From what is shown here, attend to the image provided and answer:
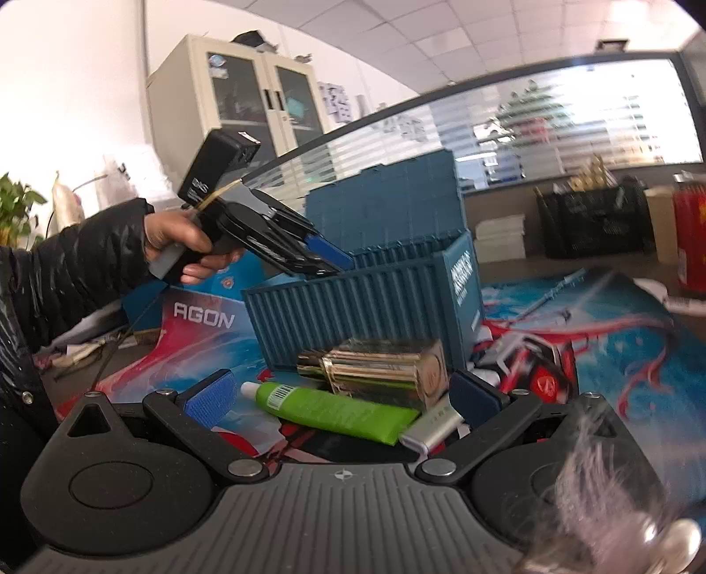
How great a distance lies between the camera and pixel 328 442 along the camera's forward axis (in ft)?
0.676

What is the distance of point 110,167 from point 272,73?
89.1 cm

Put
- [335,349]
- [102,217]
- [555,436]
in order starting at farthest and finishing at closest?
[102,217] → [335,349] → [555,436]

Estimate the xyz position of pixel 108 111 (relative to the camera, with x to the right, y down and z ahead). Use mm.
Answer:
(-1053, -828, 1048)

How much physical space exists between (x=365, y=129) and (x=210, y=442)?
74.3cm

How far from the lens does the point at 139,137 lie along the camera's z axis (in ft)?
3.911

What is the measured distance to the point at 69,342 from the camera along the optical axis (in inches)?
31.86

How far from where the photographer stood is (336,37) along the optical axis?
2519 millimetres

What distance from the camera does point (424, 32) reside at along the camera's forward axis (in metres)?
2.610

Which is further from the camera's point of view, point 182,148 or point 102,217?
point 182,148

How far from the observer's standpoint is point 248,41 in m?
1.234

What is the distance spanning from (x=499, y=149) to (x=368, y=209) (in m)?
0.367

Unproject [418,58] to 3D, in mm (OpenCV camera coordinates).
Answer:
(979, -2897, 3223)

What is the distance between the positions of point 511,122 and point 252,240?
0.544m

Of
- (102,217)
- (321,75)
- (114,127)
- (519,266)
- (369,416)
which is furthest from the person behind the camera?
(321,75)

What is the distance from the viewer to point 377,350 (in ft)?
0.807

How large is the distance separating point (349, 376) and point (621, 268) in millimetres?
390

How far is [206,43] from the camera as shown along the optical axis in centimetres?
101.3

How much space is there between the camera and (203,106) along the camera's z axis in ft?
3.396

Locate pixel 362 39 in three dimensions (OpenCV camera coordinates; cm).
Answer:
(23.0, -260.4, 263.7)

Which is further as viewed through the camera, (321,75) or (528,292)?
(321,75)

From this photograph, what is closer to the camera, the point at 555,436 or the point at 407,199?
the point at 555,436

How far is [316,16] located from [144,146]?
2.131 metres
